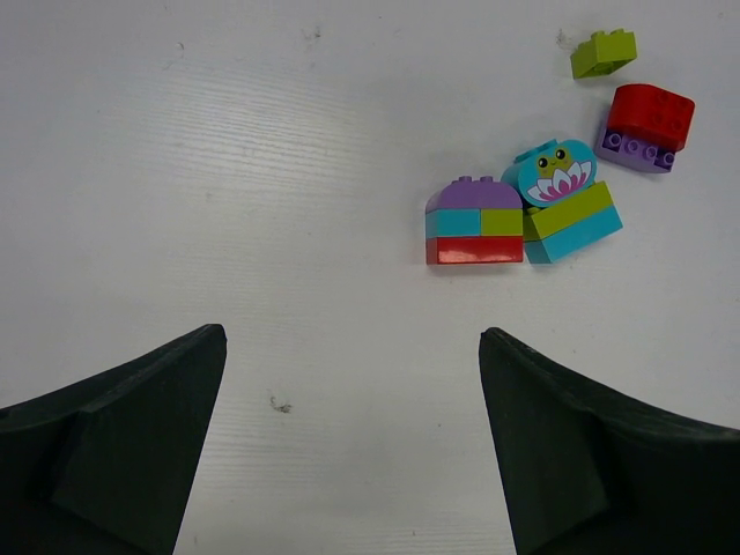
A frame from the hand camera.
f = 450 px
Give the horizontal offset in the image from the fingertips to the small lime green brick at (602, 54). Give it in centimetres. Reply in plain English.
The horizontal offset in the image from the tool tip to the small lime green brick at (602, 54) is 17.4 centimetres right.
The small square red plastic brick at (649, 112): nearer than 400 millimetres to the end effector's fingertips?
yes
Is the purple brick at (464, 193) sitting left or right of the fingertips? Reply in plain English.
From the hand's current position, the purple brick at (464, 193) is to the right.
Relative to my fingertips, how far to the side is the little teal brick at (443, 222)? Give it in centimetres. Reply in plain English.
To be in line with the little teal brick at (443, 222), the fingertips should slide 5.8 centimetres right.
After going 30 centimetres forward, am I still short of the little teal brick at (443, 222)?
no
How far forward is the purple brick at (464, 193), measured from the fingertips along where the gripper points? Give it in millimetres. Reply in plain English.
Counting only the direction the gripper points, the purple brick at (464, 193) is ahead of the jaw tips by 164 millimetres.
